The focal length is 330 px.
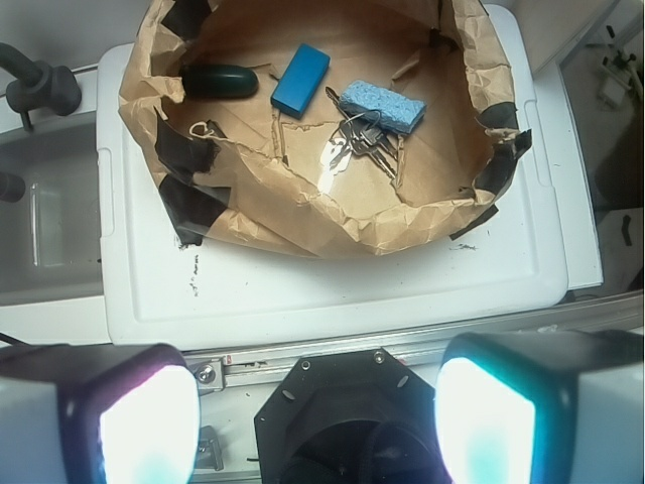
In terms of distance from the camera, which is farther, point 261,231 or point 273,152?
point 273,152

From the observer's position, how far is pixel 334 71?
0.303 metres

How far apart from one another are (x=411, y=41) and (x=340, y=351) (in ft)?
0.942

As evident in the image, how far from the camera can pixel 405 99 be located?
0.906 feet

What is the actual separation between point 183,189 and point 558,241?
0.315 meters

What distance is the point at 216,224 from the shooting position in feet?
0.819

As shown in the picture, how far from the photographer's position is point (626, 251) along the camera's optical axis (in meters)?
0.283

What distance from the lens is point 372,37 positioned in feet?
0.982

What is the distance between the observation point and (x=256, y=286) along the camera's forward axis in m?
0.288

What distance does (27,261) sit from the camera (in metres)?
0.304

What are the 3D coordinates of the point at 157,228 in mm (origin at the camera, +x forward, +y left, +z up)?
(296, 134, 17)

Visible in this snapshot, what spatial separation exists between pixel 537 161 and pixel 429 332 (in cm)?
18.1

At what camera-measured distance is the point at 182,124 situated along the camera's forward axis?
304 mm

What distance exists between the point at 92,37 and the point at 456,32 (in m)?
0.330

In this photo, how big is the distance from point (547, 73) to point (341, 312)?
292 millimetres

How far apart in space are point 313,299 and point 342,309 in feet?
0.083

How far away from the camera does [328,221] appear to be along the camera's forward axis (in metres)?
0.177

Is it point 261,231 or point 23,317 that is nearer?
point 261,231

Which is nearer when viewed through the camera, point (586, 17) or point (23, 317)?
point (586, 17)

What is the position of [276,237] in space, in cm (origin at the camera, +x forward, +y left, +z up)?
(23.3, 2.1, 0.7)

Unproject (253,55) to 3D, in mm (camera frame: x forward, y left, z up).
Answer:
(304, 50, 179)
